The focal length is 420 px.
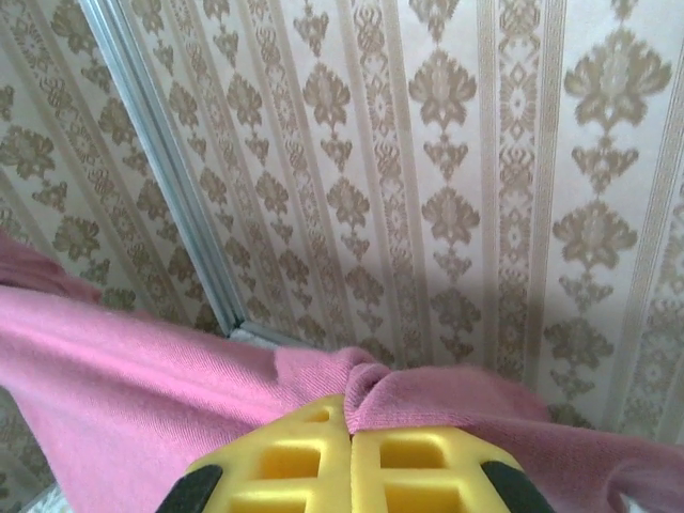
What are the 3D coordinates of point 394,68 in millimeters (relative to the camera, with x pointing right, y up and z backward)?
(49, 185, -410)

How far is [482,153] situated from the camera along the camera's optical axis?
0.40 meters

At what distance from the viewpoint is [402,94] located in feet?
1.38

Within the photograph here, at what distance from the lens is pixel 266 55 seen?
0.49 m

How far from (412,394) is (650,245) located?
37.6cm

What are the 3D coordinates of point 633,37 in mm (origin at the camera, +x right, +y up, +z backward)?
(205, 155, -294)

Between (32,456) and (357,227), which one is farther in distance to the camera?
(32,456)

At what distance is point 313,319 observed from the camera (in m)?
0.74

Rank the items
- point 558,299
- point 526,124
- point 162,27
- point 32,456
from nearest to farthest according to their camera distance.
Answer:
point 526,124
point 558,299
point 162,27
point 32,456

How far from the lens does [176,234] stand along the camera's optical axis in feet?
2.52

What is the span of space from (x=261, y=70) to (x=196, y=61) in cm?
12.4

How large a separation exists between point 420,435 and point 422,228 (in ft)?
1.43

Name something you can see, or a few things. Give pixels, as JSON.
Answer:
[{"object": "cloth", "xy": [128, 374]}]

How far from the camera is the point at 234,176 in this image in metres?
0.66

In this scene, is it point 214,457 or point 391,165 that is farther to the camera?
point 391,165

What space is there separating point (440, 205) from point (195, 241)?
506 mm

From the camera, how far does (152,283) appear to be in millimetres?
748

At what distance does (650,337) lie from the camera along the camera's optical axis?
0.40 meters
